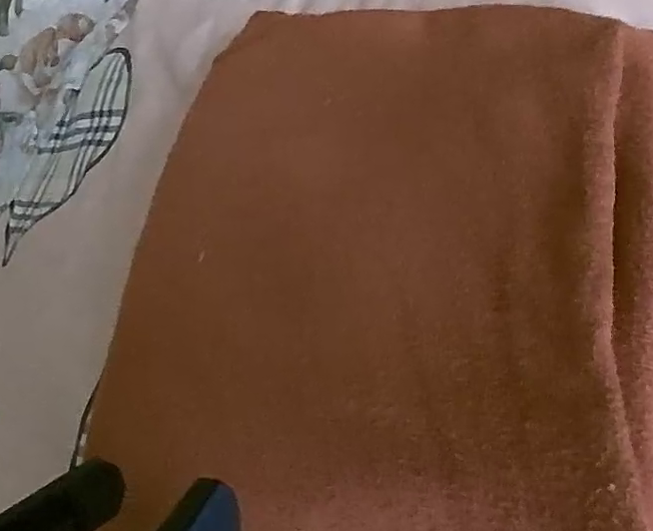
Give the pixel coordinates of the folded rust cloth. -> (430, 378)
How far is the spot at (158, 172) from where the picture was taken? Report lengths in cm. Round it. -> 38
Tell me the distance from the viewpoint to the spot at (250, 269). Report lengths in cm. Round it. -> 23
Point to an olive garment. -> Olive garment not found
